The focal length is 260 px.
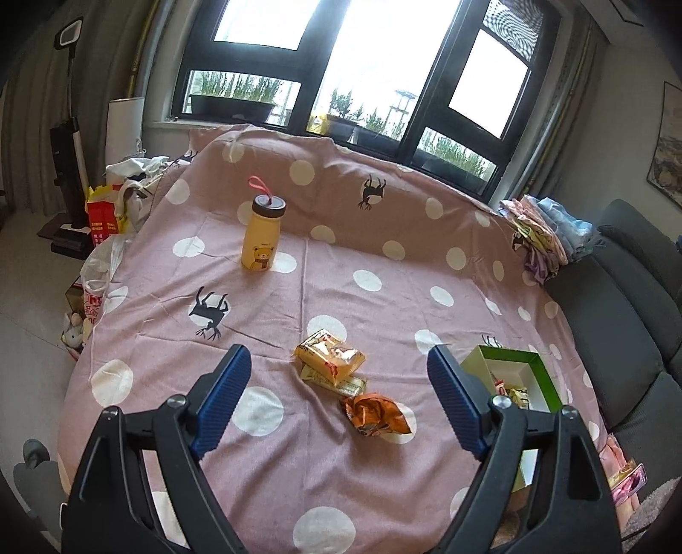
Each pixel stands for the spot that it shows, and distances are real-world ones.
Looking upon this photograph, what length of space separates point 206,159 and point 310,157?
28.3 centimetres

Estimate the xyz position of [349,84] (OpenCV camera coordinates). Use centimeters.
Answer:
(3.6, -99.8, 107.2)

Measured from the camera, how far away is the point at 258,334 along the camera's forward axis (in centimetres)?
38.4

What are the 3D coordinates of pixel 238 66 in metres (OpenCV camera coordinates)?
(-0.490, -1.008, 0.860)

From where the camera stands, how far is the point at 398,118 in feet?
3.964

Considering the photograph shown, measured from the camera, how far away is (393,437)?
1.012ft

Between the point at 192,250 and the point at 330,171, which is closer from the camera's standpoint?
the point at 192,250

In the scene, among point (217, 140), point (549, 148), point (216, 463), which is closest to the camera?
point (216, 463)

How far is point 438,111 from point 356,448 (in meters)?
1.475

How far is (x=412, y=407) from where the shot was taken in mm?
360

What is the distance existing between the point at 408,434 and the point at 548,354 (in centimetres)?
61.6

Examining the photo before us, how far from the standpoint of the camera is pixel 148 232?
449 millimetres

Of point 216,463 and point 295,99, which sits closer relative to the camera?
point 216,463

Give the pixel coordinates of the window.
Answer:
(341,64)

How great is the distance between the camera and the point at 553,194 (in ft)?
3.724

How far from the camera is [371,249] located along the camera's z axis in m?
0.711

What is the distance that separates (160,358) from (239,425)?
0.141 metres

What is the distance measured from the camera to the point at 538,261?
795mm
